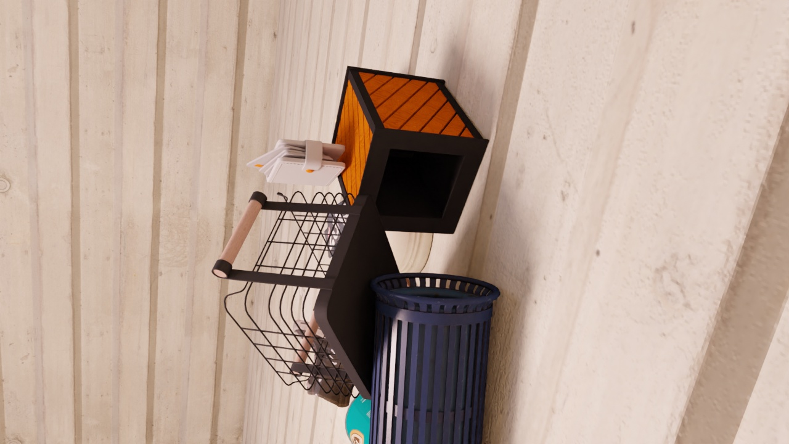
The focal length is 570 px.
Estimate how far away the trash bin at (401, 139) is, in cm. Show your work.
Edge pixels: (410, 74), (410, 232)
True span: about 20.7 cm
Span in pixels = 232 - 74 = 158 px
Distance = focal length * true span / span in pixels = 570 * 20.7 / 158 = 74.7 cm
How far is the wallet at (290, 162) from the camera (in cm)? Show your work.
Edge pixels: (248, 163), (345, 168)
True span: about 12.8 cm
Span in pixels = sqrt((345 - 248)^2 + (168 - 163)^2) = 97 px
Distance = focal length * true span / span in pixels = 570 * 12.8 / 97 = 75.2 cm
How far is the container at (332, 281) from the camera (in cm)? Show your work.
Edge pixels: (324, 194), (324, 394)
True span: about 23.5 cm
Span in pixels = 394 - 194 = 200 px
Distance = focal length * true span / span in pixels = 570 * 23.5 / 200 = 67.0 cm
